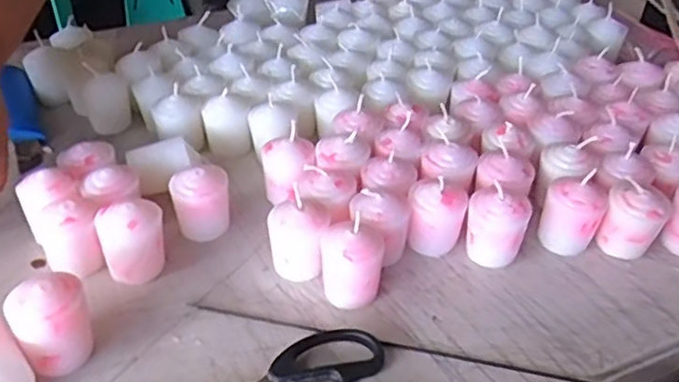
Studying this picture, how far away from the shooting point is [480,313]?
1.325ft

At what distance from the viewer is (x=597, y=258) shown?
44.5cm

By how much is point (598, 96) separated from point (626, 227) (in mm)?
158

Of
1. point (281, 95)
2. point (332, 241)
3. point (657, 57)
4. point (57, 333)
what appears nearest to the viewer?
point (57, 333)

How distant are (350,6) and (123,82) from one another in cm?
26.0

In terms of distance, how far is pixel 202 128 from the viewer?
525 millimetres

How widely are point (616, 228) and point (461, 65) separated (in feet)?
0.734

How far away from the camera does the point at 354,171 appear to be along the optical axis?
45.2 centimetres

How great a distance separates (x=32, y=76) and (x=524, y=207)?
44.2 centimetres

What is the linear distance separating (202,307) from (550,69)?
0.356m

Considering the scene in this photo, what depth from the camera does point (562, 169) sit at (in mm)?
453

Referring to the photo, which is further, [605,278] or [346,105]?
[346,105]

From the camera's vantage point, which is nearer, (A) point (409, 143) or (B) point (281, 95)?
(A) point (409, 143)

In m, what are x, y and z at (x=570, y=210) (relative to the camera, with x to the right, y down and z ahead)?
(0.150, 0.013, 0.427)

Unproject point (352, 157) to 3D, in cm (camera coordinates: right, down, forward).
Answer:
(0.9, -2.4, 45.7)

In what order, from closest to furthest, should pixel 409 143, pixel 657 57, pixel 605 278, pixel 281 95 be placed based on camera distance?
pixel 605 278 → pixel 409 143 → pixel 281 95 → pixel 657 57

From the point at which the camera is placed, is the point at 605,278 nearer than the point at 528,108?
Yes

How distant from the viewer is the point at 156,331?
387 millimetres

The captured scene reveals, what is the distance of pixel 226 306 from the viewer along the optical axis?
40.6cm

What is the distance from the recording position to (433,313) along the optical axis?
40.2 centimetres

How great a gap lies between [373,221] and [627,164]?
18.5 centimetres

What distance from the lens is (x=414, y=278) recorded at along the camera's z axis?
42.6 centimetres

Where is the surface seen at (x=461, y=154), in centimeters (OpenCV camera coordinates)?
(8.4, -2.5, 45.6)
